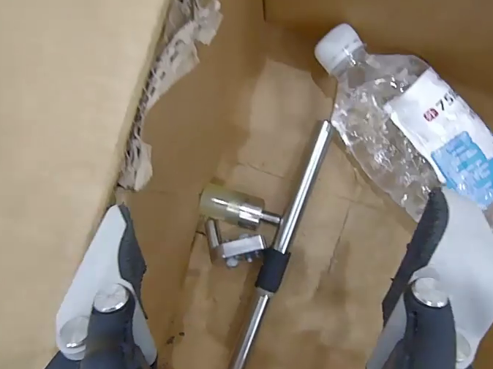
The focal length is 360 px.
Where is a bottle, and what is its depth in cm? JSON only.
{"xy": [407, 127], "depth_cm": 22.9}
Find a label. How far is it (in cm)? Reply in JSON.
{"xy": [442, 127], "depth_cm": 22.1}
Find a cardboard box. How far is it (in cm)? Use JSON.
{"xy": [23, 14], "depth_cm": 12.4}
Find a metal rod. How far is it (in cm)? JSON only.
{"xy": [322, 138], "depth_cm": 26.7}
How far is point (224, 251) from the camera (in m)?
0.266
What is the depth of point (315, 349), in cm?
27.7
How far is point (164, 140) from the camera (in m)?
0.156
